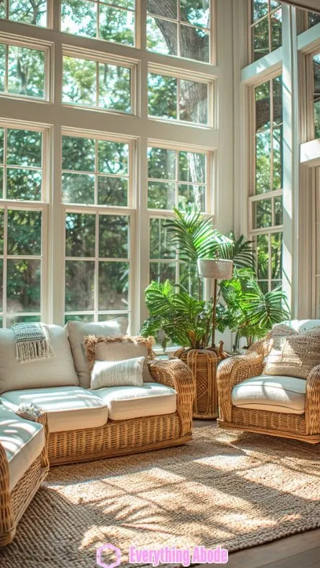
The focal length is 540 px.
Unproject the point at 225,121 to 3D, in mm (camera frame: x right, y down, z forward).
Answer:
(727, -1819, 6048)

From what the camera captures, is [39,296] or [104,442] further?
[39,296]

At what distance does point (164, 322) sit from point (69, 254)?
1.12m

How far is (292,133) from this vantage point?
5.28 m

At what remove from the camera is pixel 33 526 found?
9.27ft

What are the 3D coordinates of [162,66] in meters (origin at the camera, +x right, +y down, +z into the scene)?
(0.02, -2.29, 5.68)

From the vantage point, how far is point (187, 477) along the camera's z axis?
348 centimetres

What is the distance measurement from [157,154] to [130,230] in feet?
2.84

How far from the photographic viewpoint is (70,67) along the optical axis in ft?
17.2

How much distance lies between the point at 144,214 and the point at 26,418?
2.74 metres

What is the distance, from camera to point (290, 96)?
5.30 metres

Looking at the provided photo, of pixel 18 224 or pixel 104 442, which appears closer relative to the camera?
pixel 104 442

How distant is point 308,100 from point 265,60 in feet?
2.71

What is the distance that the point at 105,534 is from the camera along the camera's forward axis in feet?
8.89

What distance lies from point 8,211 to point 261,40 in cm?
333

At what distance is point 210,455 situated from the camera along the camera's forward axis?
394 cm

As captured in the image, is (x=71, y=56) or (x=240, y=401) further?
(x=71, y=56)

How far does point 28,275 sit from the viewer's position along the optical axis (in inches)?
199

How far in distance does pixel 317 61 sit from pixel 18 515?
182 inches

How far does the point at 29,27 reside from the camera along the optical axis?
497 centimetres

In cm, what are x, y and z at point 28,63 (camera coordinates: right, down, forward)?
(-123, -206, 505)
